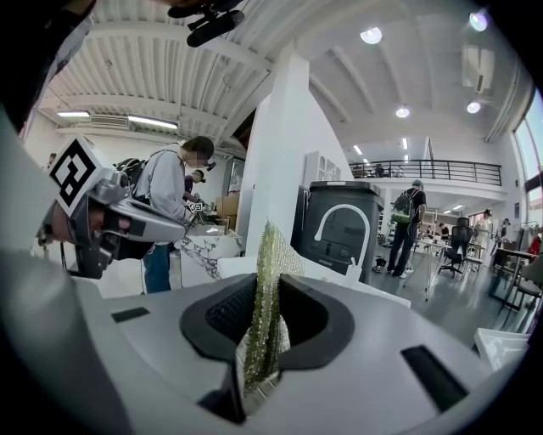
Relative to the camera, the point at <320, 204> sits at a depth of 37.6in.
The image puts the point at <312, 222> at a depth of 39.0in.
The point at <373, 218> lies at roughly 28.2in from the camera.
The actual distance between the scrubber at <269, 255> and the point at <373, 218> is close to 35.8in.
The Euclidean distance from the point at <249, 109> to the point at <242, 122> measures 18.5in.
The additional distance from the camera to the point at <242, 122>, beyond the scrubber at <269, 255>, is 87.0in.
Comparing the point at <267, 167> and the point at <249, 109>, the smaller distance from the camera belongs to the point at <267, 167>.
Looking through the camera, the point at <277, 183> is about 30.4in away.
